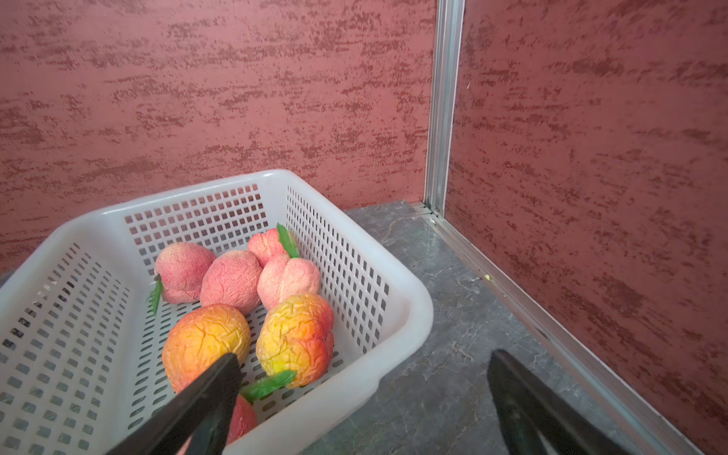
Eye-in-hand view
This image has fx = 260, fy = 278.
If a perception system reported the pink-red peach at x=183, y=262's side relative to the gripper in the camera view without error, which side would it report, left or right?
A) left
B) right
A) left

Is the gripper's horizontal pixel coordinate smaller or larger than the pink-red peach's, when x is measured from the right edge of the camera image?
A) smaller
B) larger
A) smaller

